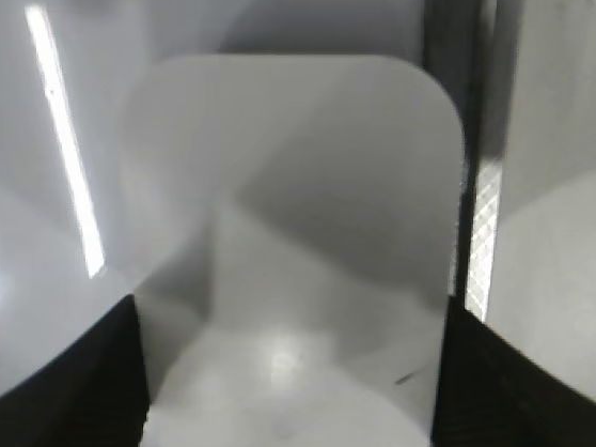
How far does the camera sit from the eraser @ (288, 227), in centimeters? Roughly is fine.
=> 9 cm
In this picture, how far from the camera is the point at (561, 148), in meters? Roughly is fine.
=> 0.12 m
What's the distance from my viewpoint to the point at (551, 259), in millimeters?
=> 129 mm
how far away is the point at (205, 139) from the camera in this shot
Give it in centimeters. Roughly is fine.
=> 9 cm
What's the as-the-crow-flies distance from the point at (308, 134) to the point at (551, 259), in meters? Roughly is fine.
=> 0.08 m
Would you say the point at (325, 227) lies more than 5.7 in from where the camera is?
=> no
